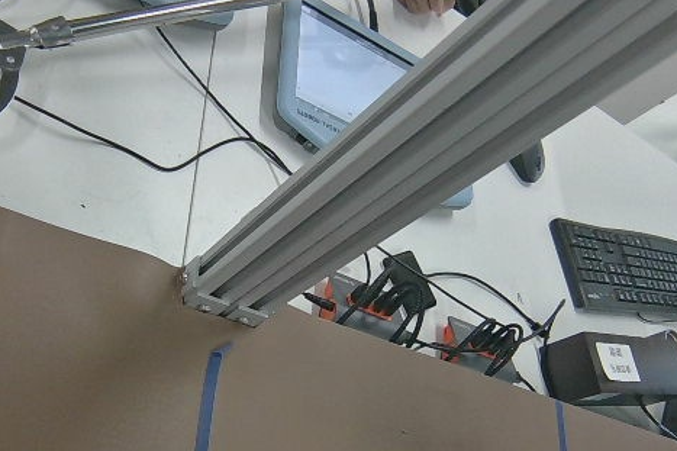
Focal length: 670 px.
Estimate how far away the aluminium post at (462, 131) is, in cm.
33.8
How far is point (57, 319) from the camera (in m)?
0.437
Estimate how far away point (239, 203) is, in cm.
69.9
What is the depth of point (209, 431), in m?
0.470
